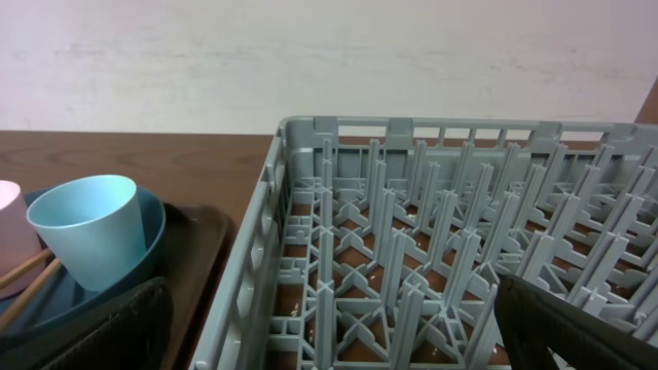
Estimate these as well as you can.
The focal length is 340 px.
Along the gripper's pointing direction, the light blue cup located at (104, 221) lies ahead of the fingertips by 5.7 in.
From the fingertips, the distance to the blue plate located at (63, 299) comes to 12.0 in.
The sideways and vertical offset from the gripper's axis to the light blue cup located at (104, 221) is 6.7 in to the left and 2.4 in down.
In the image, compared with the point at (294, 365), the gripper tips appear higher.
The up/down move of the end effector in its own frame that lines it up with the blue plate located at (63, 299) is 5.5 in down.
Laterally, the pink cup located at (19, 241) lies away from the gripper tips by 10.1 in to the left.
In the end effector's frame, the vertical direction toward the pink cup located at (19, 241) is down.
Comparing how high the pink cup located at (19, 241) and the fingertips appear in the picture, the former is higher.
